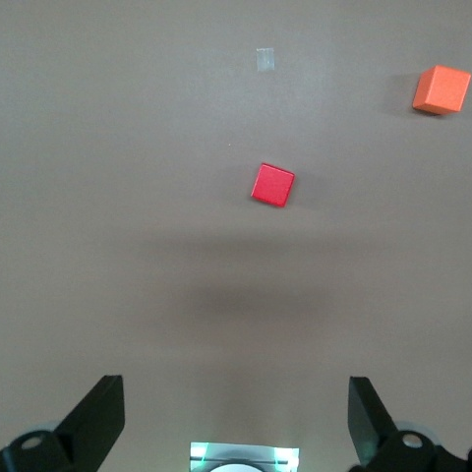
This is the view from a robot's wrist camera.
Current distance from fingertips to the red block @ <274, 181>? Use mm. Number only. 412
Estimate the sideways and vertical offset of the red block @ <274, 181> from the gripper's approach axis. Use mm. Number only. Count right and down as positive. 29, -112
